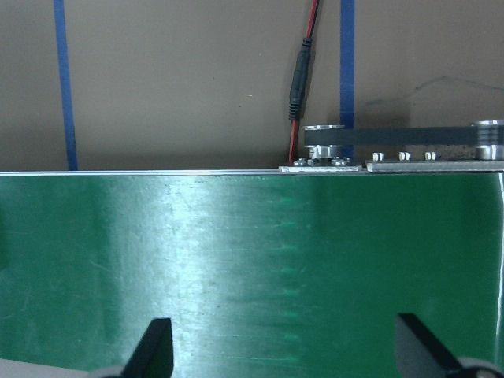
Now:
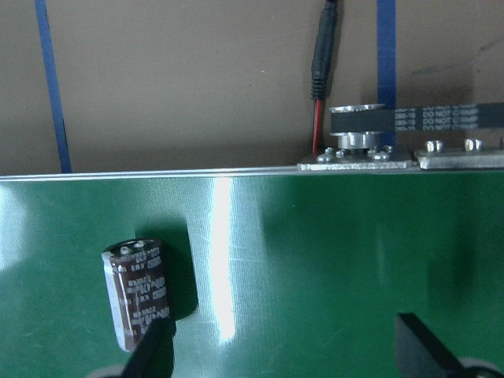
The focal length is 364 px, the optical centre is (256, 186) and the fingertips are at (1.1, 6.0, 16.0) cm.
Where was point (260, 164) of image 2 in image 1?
[249, 166]
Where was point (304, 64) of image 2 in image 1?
[283, 92]
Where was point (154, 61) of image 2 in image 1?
[159, 82]
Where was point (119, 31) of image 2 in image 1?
[129, 56]
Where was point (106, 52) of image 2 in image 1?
[117, 72]
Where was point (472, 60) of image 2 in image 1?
[409, 96]
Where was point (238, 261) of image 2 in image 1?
[228, 249]
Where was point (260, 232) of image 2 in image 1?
[247, 222]
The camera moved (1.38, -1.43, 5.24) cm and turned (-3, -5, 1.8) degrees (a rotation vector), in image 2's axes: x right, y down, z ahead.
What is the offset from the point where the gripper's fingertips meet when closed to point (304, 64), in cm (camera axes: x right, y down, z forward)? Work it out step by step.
Match in image 1: (283, 92)
Lens distortion: small, but the parallax is too slight for a reliable depth
Depth ≈ 22.2 cm
Right of the camera = (x - centre x) × depth / focal length = (304 - 256) × 22.2 / 364 = 2.9 cm
Down from the camera = (y - centre y) × depth / focal length = (64 - 186) × 22.2 / 364 = -7.4 cm
From the fingertips = (right, down, depth) - fingertips = (2.9, -7.4, 22.2) - (1.1, 6.0, 16.0) = (1.8, -13.4, 6.2) cm
Between the fingers? no
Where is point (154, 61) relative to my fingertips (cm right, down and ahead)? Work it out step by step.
Match in image 1: (159, 82)
Lens distortion: small
Corrected for the turn = (159, 82) rotated by (3, 5, -1.8) degrees = (188, 66)
Disparity in x = 188 - 154 = 34 px
Pixels from centre = 188 - 256 = -68 px
Depth = (focal length × move right - pixels from centre × move ahead) / disparity = (364 × 1.38 - (-68) × 5.24) / 34 = (502.32 - (-356.32)) / 34 = 858.64 / 34 = 25.3 cm
Right of the camera = (x - centre x) × depth / focal length = (154 - 256) × 25.3 / 364 = -7.1 cm
Down from the camera = (y - centre y) × depth / focal length = (61 - 186) × 25.3 / 364 = -8.7 cm
From the fingertips = (right, down, depth) - fingertips = (-7.1, -8.7, 25.3) - (1.1, 6.0, 16.0) = (-8.2, -14.7, 9.3) cm
Between the fingers? no
